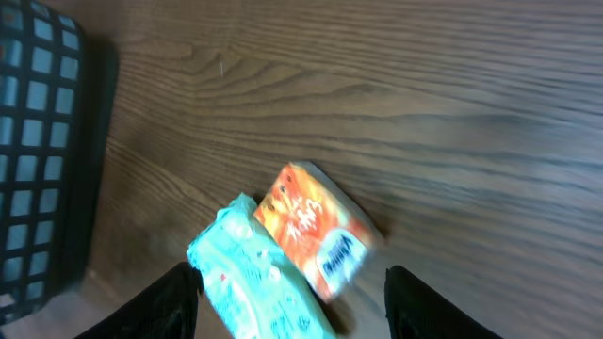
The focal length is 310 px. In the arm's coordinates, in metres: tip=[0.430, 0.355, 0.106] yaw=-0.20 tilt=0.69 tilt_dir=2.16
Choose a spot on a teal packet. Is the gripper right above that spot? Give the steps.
Teal packet: pixel (260, 297)
Spot straight below the gripper: (377, 236)
Gap right in the picture ≈ -0.084 m
Gap up in the picture ≈ -0.051 m
Picture right, in the arm's axes = (cos(yaw), sin(yaw)) = (cos(-0.20), sin(-0.20)) = (0.980, -0.199)
Picture up, in the arm's axes = (-sin(yaw), cos(yaw)) = (0.199, 0.980)
Move = gap right × picture right + gap up × picture up = -0.084 × (0.980, -0.199) + (-0.051) × (0.199, 0.980) = (-0.092, -0.033) m
Target = tip + move = (0.430, 0.355) + (-0.092, -0.033) = (0.338, 0.322) m
Distance to move = √((-0.092)² + (-0.033)²) = 0.098 m
Lined up (within 0.02 m)? 0.098 ≥ 0.02, so no
